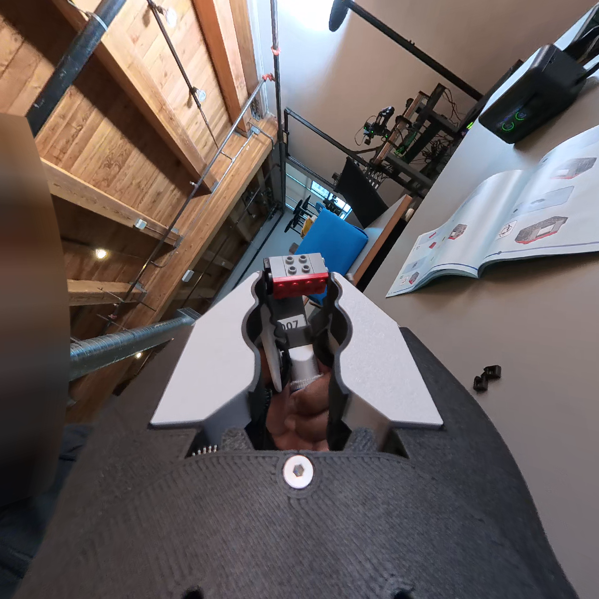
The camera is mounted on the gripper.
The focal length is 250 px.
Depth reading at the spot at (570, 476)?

0.11m

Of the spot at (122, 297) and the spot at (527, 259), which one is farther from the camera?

the spot at (122, 297)

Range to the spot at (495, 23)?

1.95m

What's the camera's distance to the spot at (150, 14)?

2.36m

